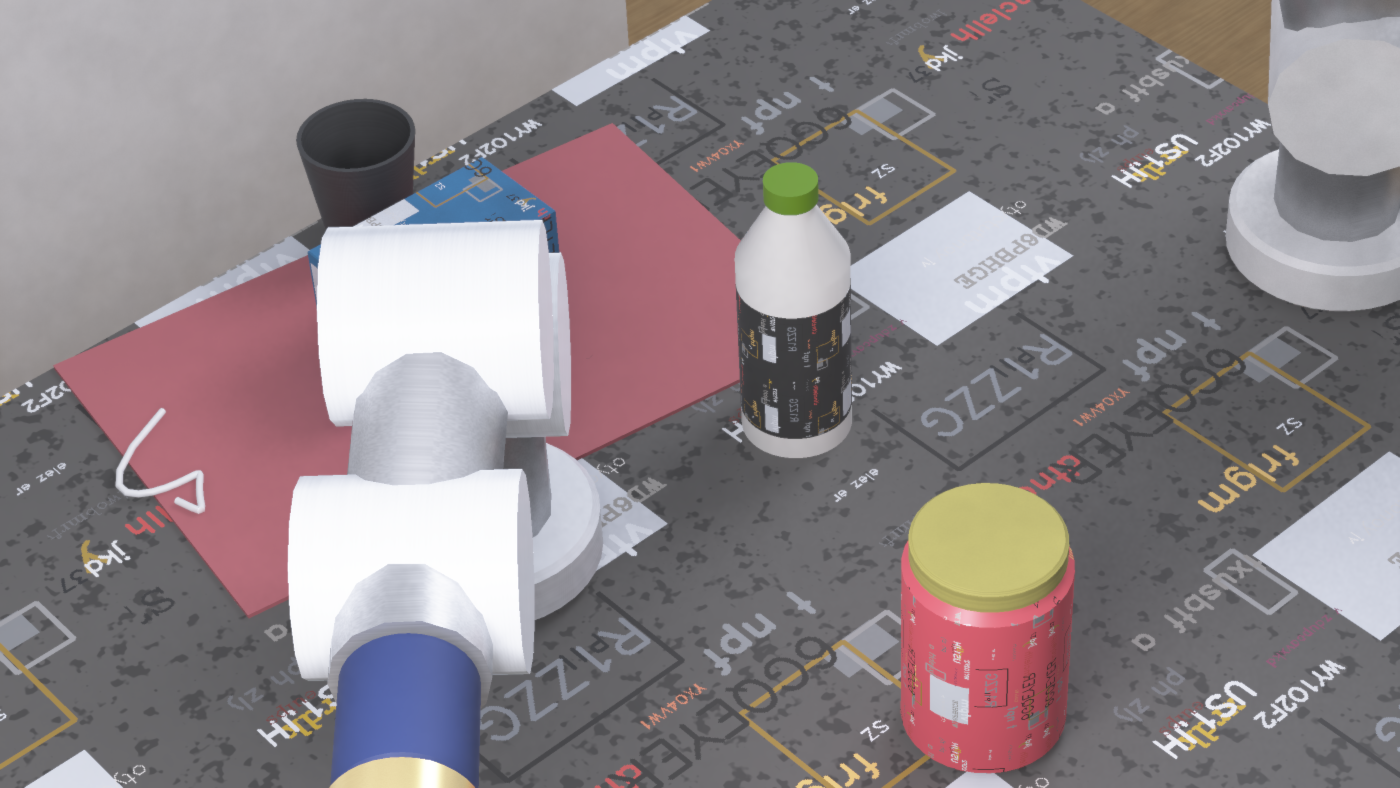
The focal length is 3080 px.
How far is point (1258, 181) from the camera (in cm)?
187.2
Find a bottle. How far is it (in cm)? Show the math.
Position in the image: (794, 321)
Edge pixels: (737, 310), (850, 309)
Apparent span = √((850 - 737)² + (310 - 309)²) = 113 px
Physical span ≈ 6.3 cm
Distance from the camera = focal length · physical span / apparent span = 3080 · 6.3 / 113 = 171.7 cm
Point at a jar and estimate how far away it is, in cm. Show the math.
Position in the image: (986, 627)
Edge pixels: (988, 483), (988, 772)
Apparent span = 772 - 483 = 289 px
Physical span ≈ 15.1 cm
Distance from the camera = focal length · physical span / apparent span = 3080 · 15.1 / 289 = 160.9 cm
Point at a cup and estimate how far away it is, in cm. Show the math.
Position in the image: (357, 159)
Edge pixels: (308, 177), (414, 140)
Apparent span = √((414 - 308)² + (177 - 140)²) = 112 px
Physical span ≈ 6.7 cm
Distance from the camera = focal length · physical span / apparent span = 3080 · 6.7 / 112 = 184.2 cm
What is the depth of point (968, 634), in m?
1.506
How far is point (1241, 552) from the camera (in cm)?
169.0
